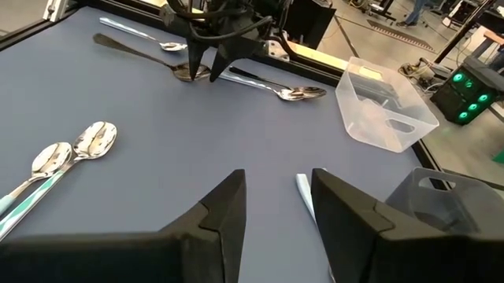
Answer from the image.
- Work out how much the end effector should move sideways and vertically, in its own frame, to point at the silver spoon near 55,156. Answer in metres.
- To center the silver spoon near 55,156 on the tool axis, the gripper moves 0.220 metres left and 0.054 metres down.
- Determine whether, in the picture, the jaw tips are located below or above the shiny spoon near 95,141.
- In the picture, the jaw tips are below the shiny spoon near 95,141.
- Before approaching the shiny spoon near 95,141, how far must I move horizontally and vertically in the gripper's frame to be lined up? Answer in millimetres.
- The alignment correction needed for the shiny spoon near 95,141 in the end effector's frame is 192 millimetres left and 48 millimetres down.
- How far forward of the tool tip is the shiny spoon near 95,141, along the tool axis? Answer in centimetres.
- The approach depth from the fingertips to the shiny spoon near 95,141 is about 18.4 centimetres.
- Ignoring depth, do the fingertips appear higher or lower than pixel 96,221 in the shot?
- The fingertips are higher in the shot.
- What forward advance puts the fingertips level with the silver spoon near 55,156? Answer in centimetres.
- Along the tool axis, the silver spoon near 55,156 sits beyond the tool tip by 15.3 centimetres.
